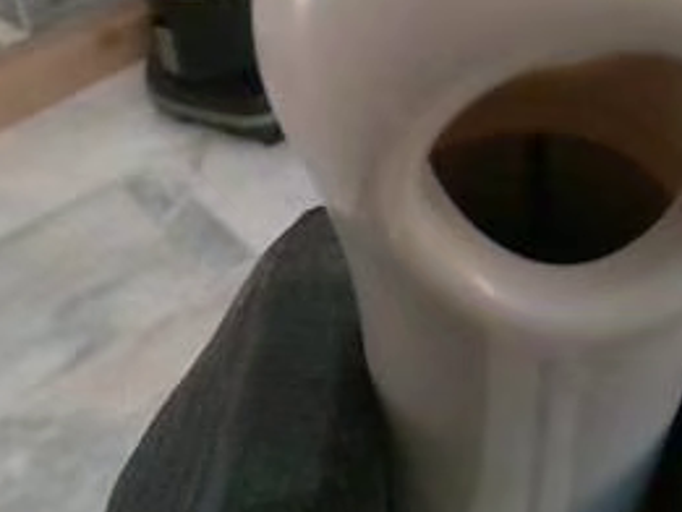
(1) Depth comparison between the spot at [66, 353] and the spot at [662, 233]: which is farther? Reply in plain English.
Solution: The spot at [66, 353] is the more distant one.
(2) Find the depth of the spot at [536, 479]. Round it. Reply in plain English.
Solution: Somewhere near 7 cm.
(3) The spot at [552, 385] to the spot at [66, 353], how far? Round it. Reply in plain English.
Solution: Approximately 122 cm.
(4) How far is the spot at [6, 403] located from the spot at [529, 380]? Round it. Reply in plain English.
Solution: Best guess: 119 cm.
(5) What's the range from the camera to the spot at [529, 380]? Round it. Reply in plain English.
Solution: Looks like 6 cm.
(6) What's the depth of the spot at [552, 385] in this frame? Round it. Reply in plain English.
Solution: About 6 cm from the camera.
